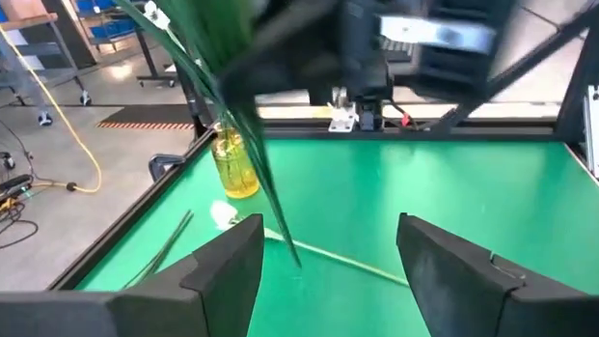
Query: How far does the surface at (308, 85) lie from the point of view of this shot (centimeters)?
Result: about 14.7 centimeters
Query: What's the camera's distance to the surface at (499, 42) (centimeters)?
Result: about 13.1 centimeters
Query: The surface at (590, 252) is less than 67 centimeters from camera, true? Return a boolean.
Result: true
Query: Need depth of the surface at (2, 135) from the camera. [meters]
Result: about 3.231 meters
